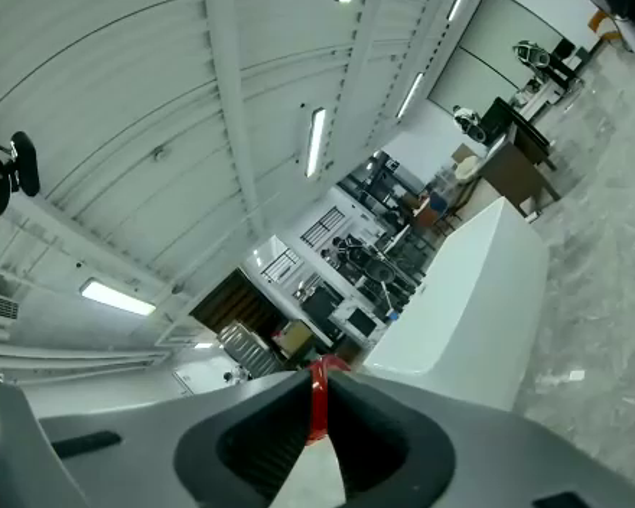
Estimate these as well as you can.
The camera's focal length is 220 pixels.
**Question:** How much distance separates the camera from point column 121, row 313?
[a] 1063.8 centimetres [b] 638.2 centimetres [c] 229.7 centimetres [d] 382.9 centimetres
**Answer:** [c] 229.7 centimetres

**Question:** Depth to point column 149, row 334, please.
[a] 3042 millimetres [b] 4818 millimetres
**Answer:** [a] 3042 millimetres

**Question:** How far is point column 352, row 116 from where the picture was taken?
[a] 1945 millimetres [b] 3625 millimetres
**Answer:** [b] 3625 millimetres

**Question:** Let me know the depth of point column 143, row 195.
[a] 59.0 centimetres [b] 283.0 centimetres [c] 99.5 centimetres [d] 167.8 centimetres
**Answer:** [d] 167.8 centimetres

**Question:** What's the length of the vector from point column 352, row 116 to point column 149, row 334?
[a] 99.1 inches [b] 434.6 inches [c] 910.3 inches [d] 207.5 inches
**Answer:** [d] 207.5 inches

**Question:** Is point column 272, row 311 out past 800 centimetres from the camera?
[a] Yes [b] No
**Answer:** [b] No

